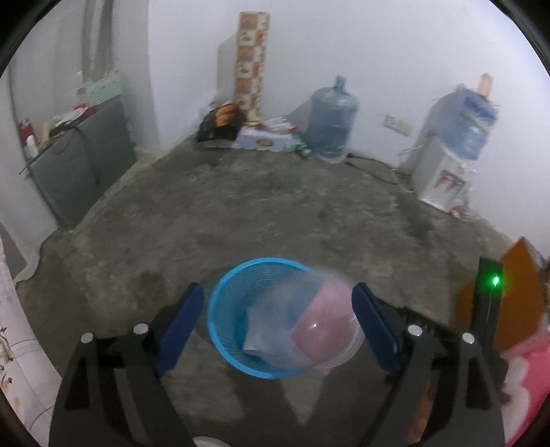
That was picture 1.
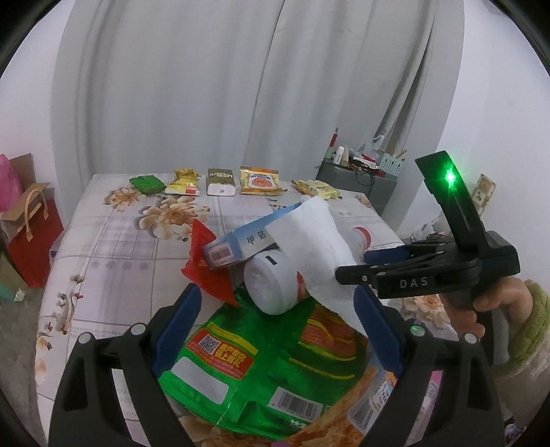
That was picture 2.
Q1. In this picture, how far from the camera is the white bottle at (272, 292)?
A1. About 7.7 inches.

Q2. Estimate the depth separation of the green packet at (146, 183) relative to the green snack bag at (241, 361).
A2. About 7.9 inches.

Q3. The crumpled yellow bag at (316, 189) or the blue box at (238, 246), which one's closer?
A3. The blue box.

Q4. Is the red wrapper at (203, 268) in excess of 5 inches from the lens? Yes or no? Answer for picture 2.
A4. Yes.

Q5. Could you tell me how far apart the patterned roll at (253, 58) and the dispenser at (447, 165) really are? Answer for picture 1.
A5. About 47.6 inches.

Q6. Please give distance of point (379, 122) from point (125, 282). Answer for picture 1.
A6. About 59.7 inches.

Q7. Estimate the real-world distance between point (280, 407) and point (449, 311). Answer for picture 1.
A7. About 30.2 inches.

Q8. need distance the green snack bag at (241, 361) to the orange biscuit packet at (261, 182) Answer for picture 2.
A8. About 14.8 inches.

